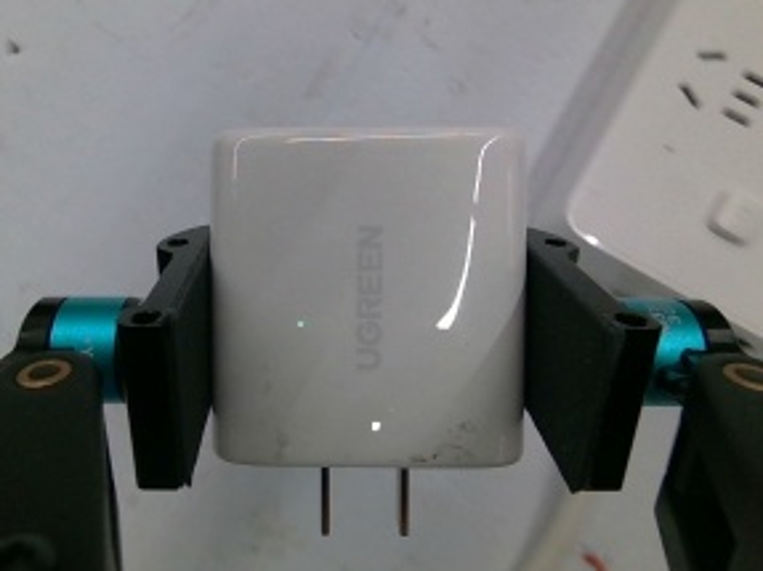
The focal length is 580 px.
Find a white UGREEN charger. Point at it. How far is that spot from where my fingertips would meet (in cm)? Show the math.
Where the fingertips would meet: at (360, 296), depth ~ 11.2 cm
White UGREEN charger: at (368, 227), depth ~ 9.2 cm
Forward = object depth - fingertip depth = 9.2 - 11.2 = -2.0 cm
Right of the fingertips ~ -0.1 cm
Down from the fingertips ~ -1.2 cm
Distance = sqrt(forward**2 + right**2 + down**2) = sqrt((-2.0)**2 + (-0.1)**2 + (-1.2)**2) = 2.3 cm
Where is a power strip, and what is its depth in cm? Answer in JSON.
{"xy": [705, 155], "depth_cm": 16.5}
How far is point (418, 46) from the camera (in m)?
0.20
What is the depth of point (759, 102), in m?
0.17
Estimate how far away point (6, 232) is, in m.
0.20
